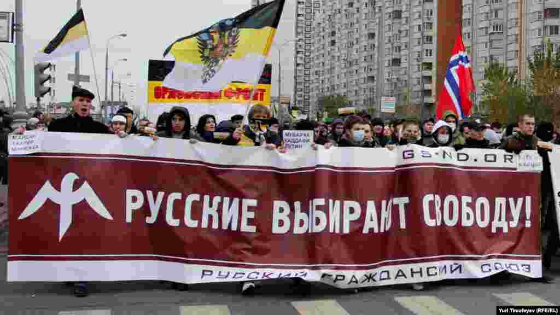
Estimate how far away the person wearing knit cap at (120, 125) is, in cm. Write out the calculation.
Opposite edges: (119, 114), (119, 136)
Actual size ≈ 29.4 cm
Size in the image = 136 - 114 = 22 px
Focal length ≈ 780 px
Depth = focal length × actual size / size in the image = 780 × 29.4 / 22 = 1042.4 cm
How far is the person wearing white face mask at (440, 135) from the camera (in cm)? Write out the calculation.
Opposite edges: (441, 119), (441, 146)
Actual size ≈ 31.3 cm
Size in the image = 146 - 119 = 27 px
Depth = focal length × actual size / size in the image = 780 × 31.3 / 27 = 904.2 cm
